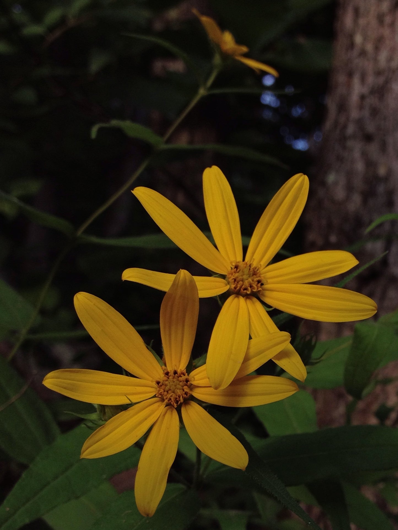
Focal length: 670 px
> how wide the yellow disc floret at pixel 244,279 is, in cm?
approximately 1.0 cm
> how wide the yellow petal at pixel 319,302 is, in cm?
approximately 0.9 cm
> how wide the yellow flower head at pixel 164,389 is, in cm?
approximately 6.0 cm
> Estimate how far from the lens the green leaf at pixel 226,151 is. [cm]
approximately 24.8 cm
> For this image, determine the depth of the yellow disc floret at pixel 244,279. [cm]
approximately 18.7 cm
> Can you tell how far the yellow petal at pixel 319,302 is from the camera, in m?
approximately 0.177 m
